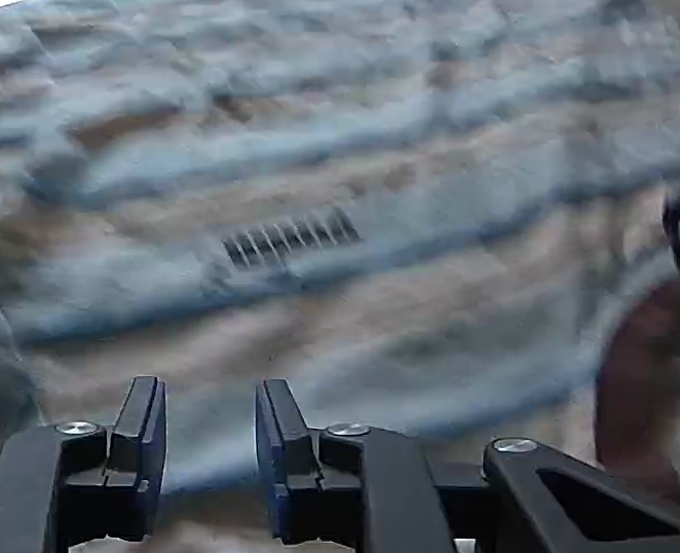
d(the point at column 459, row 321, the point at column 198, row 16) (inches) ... 10.4
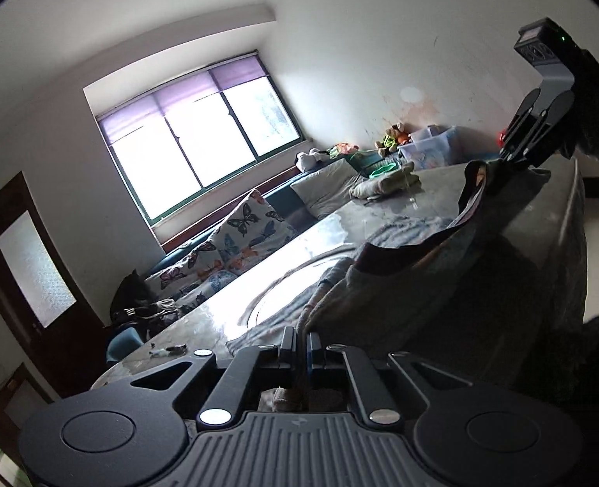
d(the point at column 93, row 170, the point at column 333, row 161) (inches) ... 83.2
